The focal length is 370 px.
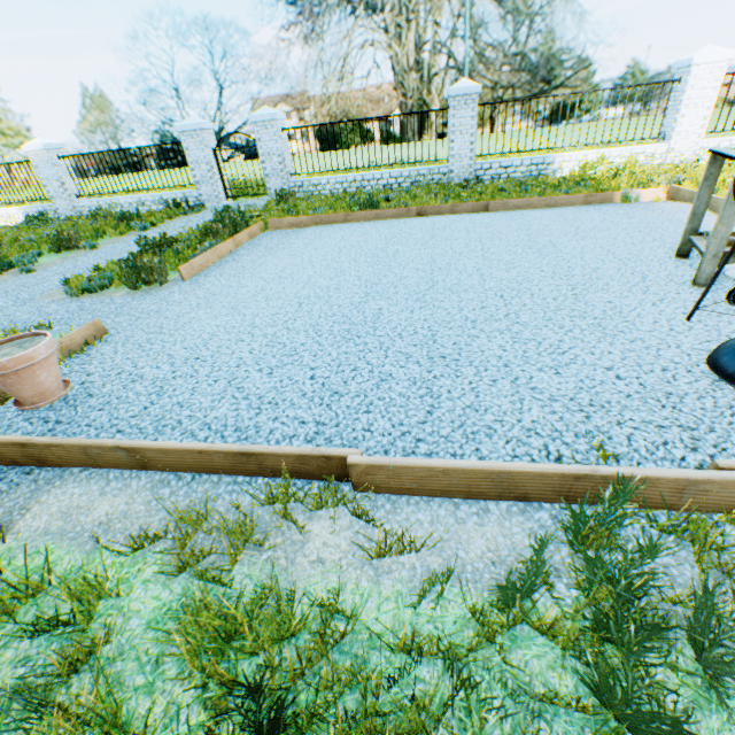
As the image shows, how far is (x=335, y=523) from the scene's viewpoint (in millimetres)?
1836

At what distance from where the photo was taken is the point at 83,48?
4675 centimetres

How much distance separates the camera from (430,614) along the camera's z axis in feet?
4.67

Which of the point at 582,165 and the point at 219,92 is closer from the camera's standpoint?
the point at 582,165

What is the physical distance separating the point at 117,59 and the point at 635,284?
6955cm

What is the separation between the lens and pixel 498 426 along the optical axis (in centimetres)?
211

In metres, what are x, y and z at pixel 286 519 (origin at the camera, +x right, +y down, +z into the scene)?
(-0.41, 0.78, 1.88)

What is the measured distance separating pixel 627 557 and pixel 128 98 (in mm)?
70866

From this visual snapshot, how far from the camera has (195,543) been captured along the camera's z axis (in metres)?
1.81

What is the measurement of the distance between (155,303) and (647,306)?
17.4 ft

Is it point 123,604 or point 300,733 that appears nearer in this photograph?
point 300,733

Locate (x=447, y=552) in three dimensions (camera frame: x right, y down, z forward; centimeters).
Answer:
(36, 84, 167)

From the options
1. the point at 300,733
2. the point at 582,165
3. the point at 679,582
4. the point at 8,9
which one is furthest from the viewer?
the point at 8,9

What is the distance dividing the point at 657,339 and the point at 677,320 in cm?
38

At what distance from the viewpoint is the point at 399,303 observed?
361cm

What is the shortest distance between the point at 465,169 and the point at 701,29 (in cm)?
5772

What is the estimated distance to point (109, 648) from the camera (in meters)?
1.48

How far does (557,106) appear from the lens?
5144 cm

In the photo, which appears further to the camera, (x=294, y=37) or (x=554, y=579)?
(x=294, y=37)

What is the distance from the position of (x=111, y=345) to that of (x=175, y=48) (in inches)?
2634

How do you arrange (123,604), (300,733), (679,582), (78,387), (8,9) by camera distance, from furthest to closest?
(8,9) → (78,387) → (123,604) → (679,582) → (300,733)

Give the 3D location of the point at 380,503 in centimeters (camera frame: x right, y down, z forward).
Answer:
(7, 70, 188)

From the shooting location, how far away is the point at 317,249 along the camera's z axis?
5711 mm
